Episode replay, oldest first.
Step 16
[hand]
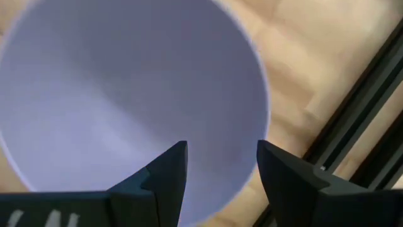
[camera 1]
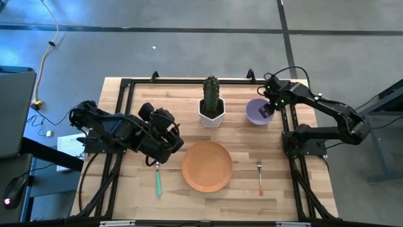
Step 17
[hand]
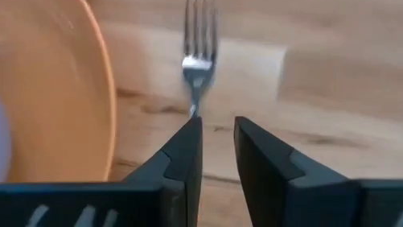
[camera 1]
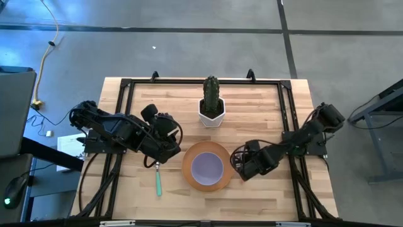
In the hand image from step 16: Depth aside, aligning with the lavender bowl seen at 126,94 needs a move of 8.1 cm left and 0.7 cm up.
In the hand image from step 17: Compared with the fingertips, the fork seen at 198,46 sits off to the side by 1.0 cm left.
